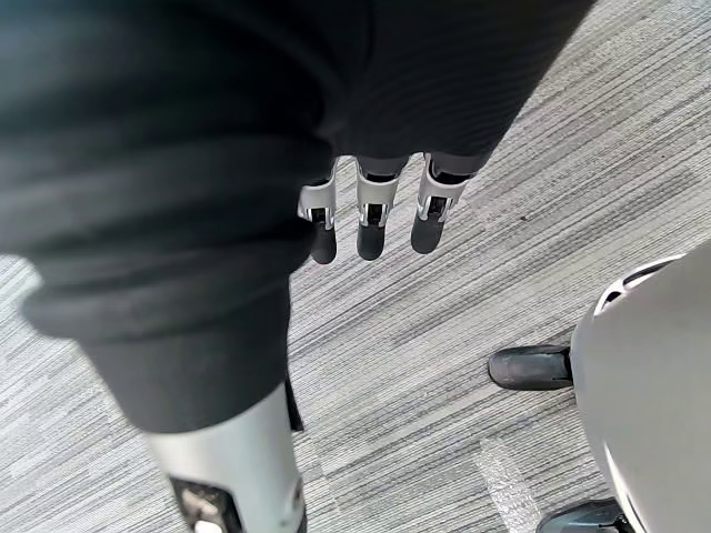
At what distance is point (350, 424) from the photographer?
622mm

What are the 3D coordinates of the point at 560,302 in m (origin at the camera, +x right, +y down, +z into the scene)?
(0.337, 0.034, 0.532)

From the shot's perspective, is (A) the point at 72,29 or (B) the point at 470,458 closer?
(A) the point at 72,29

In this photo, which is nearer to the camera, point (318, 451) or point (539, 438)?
point (539, 438)

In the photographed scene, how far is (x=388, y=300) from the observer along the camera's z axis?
2.055ft

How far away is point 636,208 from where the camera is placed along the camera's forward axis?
515 mm

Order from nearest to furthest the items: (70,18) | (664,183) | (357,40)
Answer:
(70,18) < (357,40) < (664,183)

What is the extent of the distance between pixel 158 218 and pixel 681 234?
688 mm

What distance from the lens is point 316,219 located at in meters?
0.157

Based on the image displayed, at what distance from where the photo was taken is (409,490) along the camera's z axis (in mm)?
575

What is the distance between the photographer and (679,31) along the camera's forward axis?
51.8cm

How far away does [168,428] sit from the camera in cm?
5.4

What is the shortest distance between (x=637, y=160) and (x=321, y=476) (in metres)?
0.758

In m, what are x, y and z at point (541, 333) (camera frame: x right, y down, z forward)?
(0.309, 0.084, 0.535)

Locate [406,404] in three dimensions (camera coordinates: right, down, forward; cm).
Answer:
(10.3, 21.8, 59.2)

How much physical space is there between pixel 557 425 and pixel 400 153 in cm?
57.6

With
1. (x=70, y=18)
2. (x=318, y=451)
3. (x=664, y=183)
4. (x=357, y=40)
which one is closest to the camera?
(x=70, y=18)

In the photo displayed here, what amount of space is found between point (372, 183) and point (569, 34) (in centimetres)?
8.4

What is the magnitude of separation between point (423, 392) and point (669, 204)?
47.7cm

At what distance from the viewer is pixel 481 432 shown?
549 mm

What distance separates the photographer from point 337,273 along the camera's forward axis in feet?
2.202

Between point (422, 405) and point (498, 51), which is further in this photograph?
point (422, 405)

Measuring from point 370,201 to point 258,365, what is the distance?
4.46 inches
